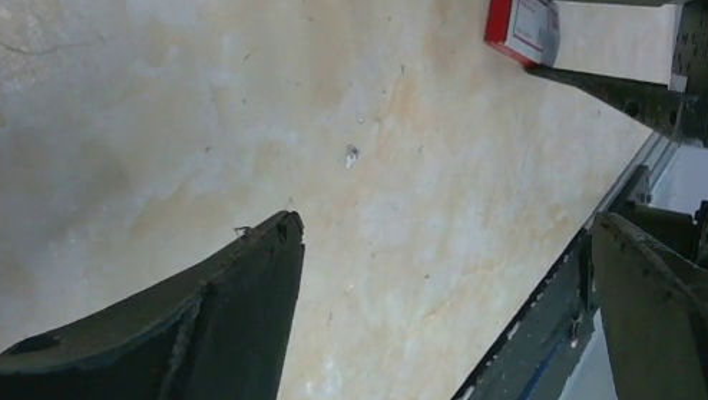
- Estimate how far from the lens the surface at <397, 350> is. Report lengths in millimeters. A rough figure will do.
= 286
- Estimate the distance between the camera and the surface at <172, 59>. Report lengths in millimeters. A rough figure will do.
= 165
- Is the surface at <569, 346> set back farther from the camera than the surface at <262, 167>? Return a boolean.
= True
